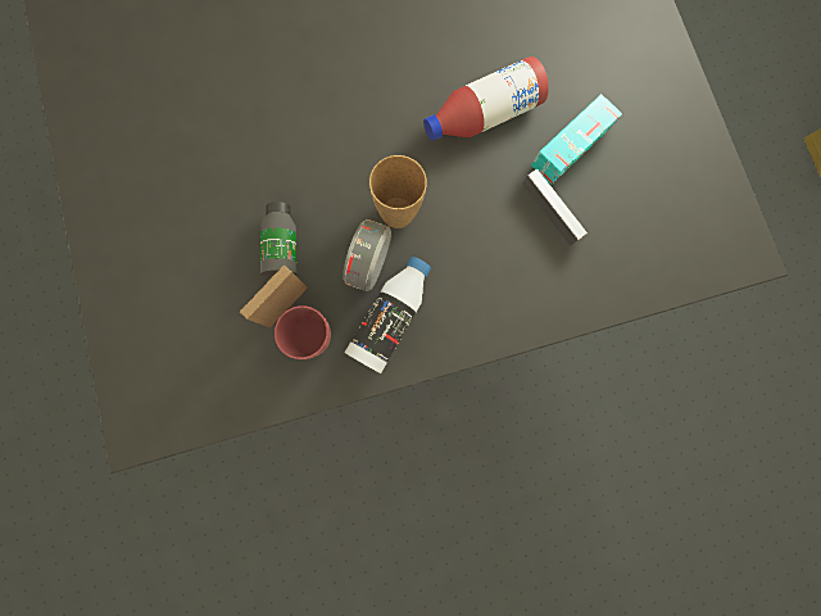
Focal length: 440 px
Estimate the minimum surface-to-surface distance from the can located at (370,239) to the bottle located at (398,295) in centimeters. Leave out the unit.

1.1

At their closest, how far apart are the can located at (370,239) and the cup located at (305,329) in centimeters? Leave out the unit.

4.7

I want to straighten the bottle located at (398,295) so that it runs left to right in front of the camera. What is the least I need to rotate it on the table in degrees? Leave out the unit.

60

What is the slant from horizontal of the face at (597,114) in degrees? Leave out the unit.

0

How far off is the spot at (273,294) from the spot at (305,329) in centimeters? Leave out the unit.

8.8

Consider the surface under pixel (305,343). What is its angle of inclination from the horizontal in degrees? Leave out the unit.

0

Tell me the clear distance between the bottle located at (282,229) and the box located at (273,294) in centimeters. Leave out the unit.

0.6

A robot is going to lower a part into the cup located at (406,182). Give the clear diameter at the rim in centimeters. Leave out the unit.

6.3

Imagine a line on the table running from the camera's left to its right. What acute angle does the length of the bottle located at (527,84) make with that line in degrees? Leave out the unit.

27

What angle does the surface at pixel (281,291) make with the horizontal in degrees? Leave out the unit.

89

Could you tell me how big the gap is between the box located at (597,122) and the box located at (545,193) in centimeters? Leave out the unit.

1.3

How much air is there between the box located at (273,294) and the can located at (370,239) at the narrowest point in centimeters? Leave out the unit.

5.2

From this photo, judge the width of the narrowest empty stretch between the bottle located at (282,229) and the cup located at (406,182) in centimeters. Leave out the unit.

10.8

